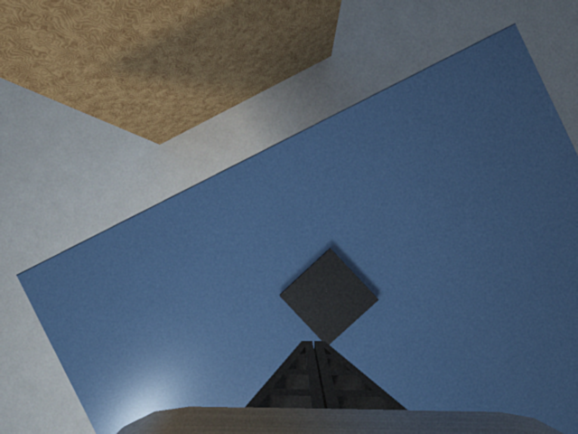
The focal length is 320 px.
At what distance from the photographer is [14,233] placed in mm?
1137

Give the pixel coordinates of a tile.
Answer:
[329,297]

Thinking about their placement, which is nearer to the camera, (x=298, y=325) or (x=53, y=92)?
(x=298, y=325)

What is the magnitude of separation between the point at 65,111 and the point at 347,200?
3.887 feet

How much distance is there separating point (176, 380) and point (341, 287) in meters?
0.222

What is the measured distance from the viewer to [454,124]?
1.146 ft

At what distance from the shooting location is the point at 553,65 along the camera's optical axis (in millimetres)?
1035

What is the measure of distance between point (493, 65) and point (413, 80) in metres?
0.086

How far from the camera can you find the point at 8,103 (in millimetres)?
1120

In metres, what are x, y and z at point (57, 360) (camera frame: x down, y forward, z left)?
(0.515, 1.147, 0.833)

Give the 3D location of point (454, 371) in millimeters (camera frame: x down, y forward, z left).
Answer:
(173, 359, -186)

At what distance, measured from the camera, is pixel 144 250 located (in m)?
0.370

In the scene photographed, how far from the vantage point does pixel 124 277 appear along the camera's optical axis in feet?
1.221

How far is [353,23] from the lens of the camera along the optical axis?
1.058m

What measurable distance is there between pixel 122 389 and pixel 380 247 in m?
0.345

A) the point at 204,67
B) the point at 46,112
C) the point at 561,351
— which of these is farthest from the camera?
the point at 46,112

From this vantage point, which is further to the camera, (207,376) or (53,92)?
(53,92)

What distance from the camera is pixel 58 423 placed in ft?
3.793
